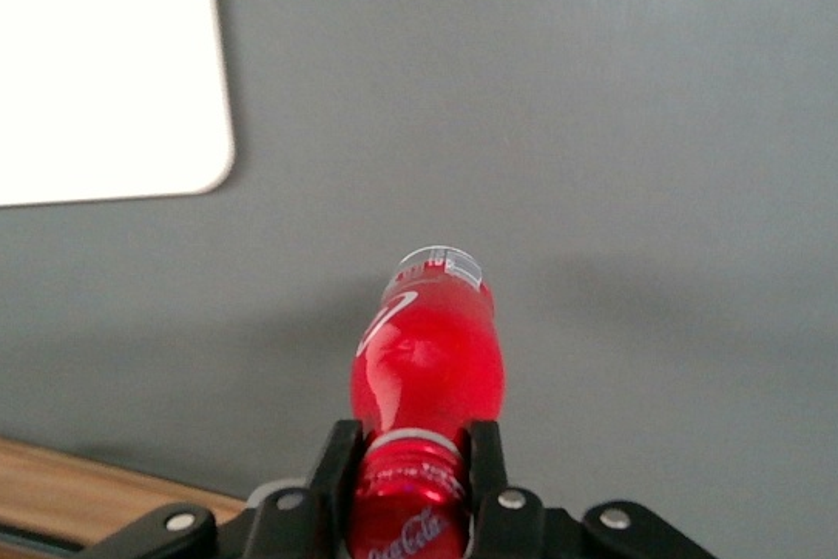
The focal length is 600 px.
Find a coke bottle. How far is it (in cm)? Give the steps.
Position in the image: (426, 365)
Edge pixels: (355, 415), (493, 418)
Apparent size = √((493 − 355)² + (418 − 415)²) = 138 px
Actual size ≈ 3.8 cm
Distance from the camera = focal length × actual size / apparent size = 600 × 3.8 / 138 = 16.5 cm
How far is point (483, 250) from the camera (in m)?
0.441
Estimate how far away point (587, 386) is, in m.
0.458
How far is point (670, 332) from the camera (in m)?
0.448
